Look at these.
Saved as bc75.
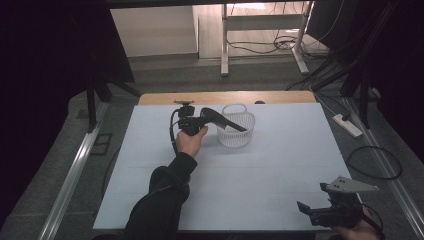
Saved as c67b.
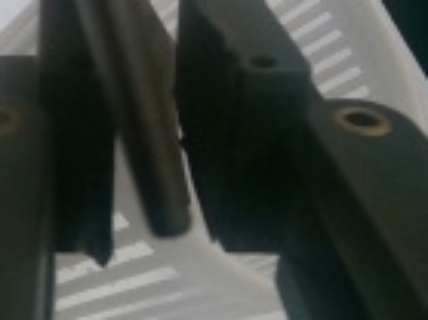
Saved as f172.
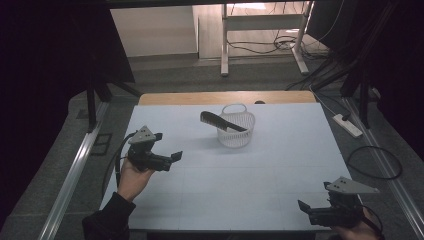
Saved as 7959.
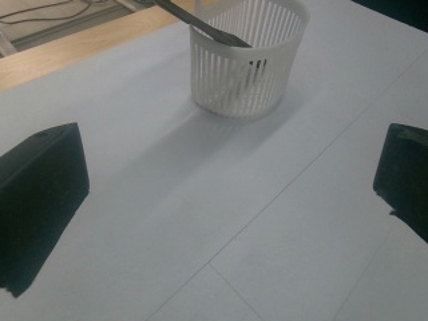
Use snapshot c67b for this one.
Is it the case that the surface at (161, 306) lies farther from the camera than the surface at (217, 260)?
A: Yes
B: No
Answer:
A: Yes
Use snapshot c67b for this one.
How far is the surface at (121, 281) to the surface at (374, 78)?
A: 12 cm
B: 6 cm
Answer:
A: 12 cm
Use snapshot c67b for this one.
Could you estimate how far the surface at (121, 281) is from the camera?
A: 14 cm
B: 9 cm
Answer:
A: 14 cm
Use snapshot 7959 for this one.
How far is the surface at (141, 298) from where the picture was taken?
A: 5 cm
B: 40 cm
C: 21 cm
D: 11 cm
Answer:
C: 21 cm
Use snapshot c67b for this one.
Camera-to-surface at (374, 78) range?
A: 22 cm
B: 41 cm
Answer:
A: 22 cm
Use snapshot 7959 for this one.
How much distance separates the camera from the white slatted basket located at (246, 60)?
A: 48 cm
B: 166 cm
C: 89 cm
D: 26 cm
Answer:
D: 26 cm
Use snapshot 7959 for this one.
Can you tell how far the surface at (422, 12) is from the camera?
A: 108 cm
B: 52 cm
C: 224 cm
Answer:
B: 52 cm
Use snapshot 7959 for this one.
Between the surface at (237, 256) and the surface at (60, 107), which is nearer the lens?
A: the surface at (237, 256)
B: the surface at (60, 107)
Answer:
A: the surface at (237, 256)
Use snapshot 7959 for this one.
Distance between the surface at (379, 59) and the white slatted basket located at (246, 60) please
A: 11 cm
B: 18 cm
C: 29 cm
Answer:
C: 29 cm
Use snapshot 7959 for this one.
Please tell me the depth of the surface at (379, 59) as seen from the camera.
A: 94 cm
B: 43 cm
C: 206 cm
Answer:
B: 43 cm
